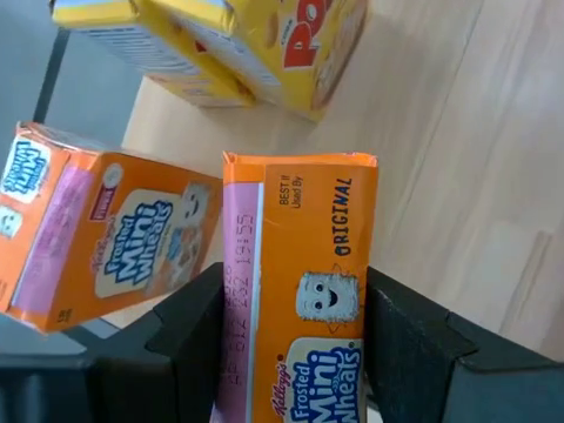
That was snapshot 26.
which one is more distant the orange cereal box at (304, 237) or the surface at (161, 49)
The surface at (161, 49)

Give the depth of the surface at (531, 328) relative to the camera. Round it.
32 centimetres

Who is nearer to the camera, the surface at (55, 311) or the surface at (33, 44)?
The surface at (55, 311)

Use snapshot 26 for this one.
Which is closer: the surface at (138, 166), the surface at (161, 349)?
The surface at (161, 349)

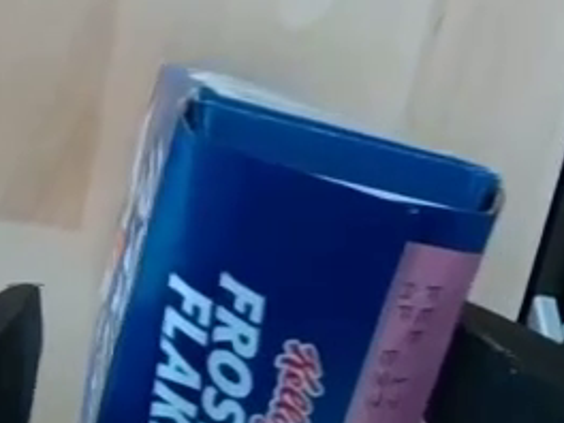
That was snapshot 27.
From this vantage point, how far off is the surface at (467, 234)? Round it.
9 centimetres

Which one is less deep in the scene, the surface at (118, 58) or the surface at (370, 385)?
The surface at (370, 385)

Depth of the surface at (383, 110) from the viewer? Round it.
21 centimetres

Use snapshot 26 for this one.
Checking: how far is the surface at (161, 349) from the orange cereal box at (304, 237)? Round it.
4 centimetres

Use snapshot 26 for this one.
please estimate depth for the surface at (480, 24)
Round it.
34 centimetres

